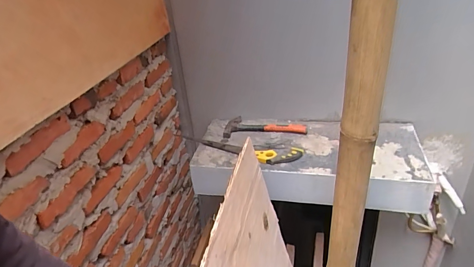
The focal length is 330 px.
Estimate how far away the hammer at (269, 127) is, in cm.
129.5
